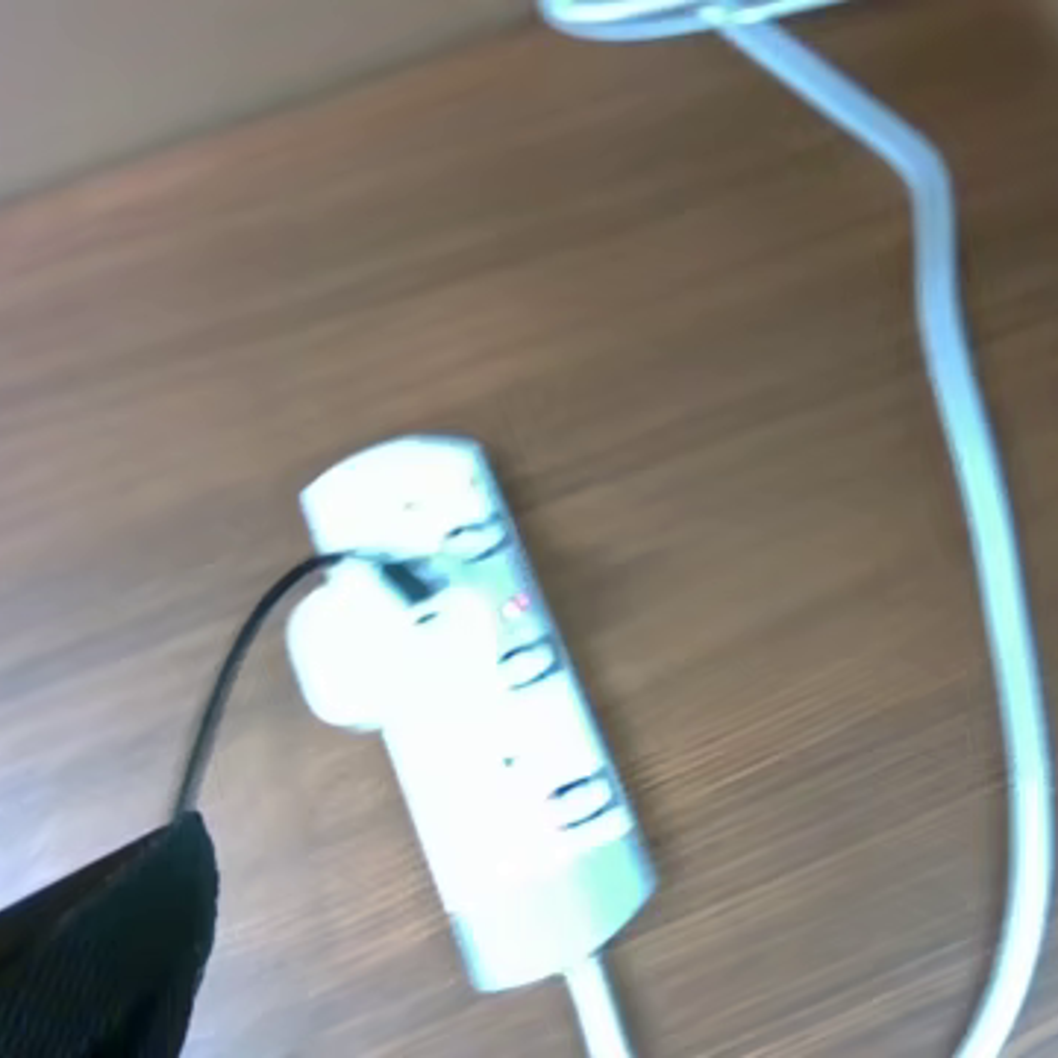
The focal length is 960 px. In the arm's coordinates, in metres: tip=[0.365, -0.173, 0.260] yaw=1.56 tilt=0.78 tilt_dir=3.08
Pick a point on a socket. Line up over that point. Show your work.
Socket: at (480, 733)
Spot straight below the gripper: (641, 876)
Offset right in the picture ≈ -0.059 m
Offset up in the picture ≈ 0.048 m
Picture right, in the arm's axes = (cos(yaw), sin(yaw)) = (cos(1.56), sin(1.56)) = (0.011, 1.000)
Picture up, in the arm's axes = (-sin(yaw), cos(yaw)) = (-1.000, 0.011)
Move = offset right * picture right + offset up * picture up = -0.059 * (0.011, 1.000) + 0.048 * (-1.000, 0.011) = (-0.049, -0.058) m
New position = tip + move = (0.365, -0.173) + (-0.049, -0.058) = (0.316, -0.231) m
Distance to move = sqrt((-0.049)^2 + (-0.058)^2) = 0.076 m
Lined up before moving (within 0.02 m)? 0.076 >= 0.02, so no
